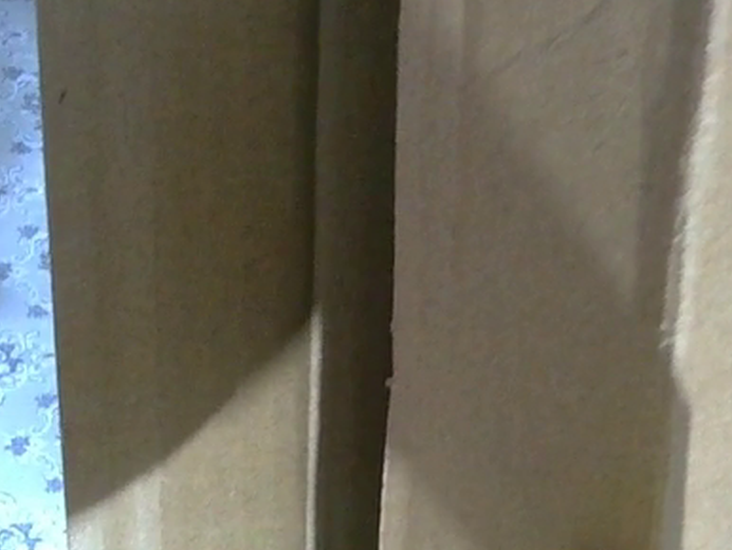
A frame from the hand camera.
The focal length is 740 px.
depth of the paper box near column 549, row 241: 8.7 centimeters
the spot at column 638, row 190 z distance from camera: 7.8 centimeters
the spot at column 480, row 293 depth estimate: 9.6 centimeters
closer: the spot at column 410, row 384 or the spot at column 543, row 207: The spot at column 543, row 207
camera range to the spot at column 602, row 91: 8.0 centimeters
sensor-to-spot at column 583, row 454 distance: 8.8 centimeters
